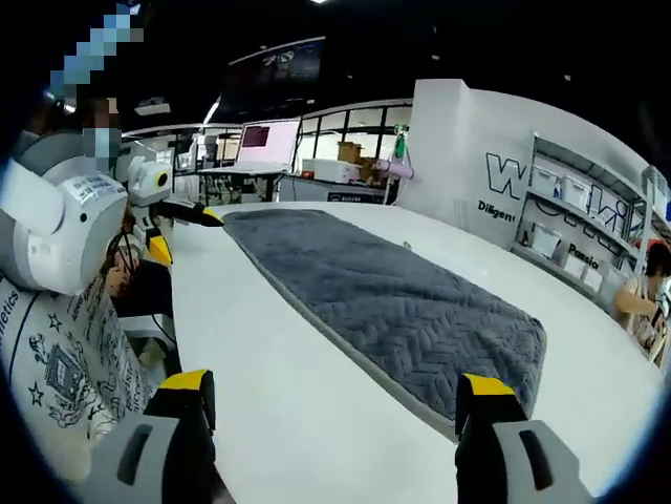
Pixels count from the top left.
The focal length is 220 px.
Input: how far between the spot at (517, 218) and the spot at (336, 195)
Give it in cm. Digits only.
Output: 216.7
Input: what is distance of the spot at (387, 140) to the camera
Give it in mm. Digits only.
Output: 3446
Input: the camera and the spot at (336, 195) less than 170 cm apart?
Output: no
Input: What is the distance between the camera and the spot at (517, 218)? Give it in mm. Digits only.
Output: 1868
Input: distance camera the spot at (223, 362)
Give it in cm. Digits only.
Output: 16.0
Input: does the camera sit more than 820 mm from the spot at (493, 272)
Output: no
